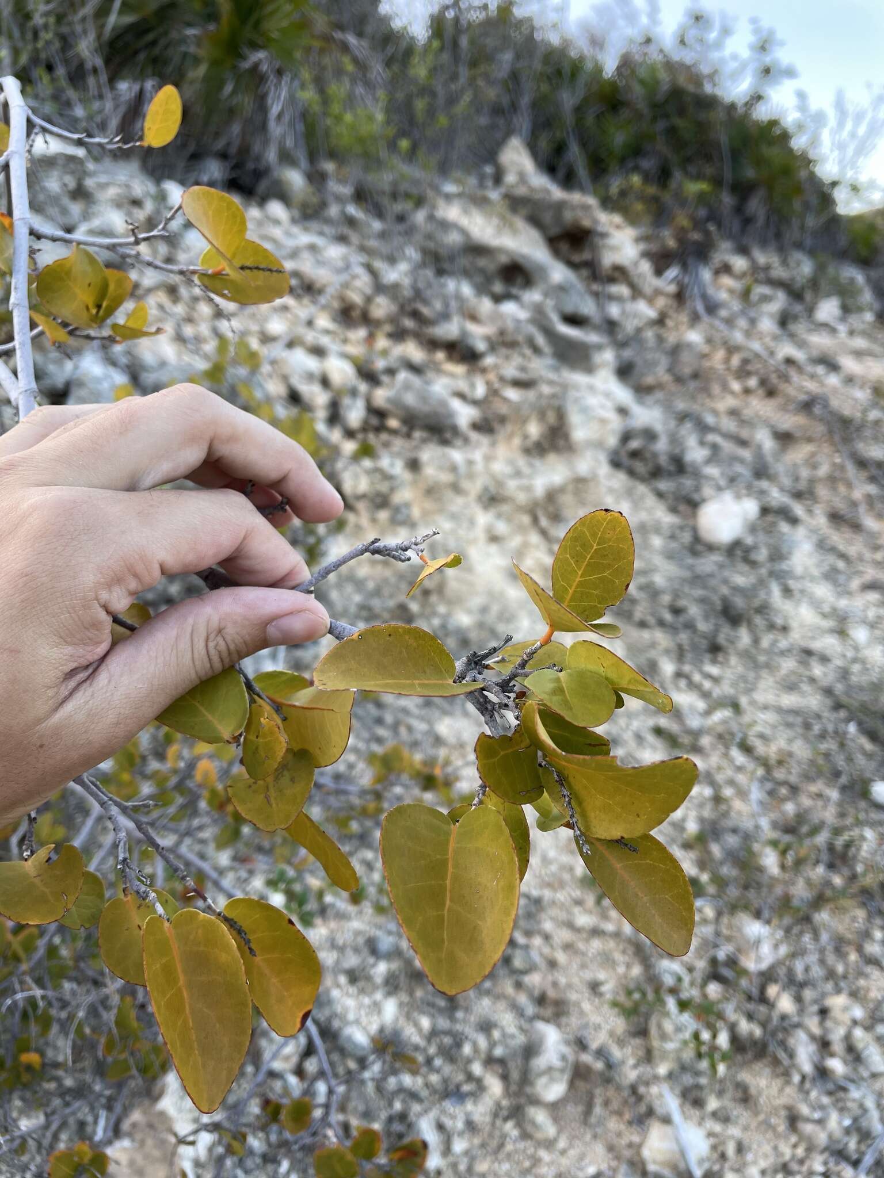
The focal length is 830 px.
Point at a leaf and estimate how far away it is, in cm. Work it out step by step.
Position in the image: (198, 1000)
Endpoints: (182, 911), (217, 1106)
Span in pixels = √((217 - 182)² + (1106 - 911)²) = 198 px
True span ≈ 5.2 cm
Distance from the camera = focal length × true span / span in pixels = 830 × 5.2 / 198 = 21.8 cm
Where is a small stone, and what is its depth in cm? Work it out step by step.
Position in the image: (548, 1064)
Endpoints: (547, 1022), (548, 1102)
Span in pixels = √((548 - 547)² + (1102 - 1022)²) = 80 px
True span ≈ 5.0 cm
Distance from the camera = focal length × true span / span in pixels = 830 × 5.0 / 80 = 51.9 cm
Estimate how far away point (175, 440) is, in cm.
28.3
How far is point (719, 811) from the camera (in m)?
0.722
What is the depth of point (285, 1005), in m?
0.239
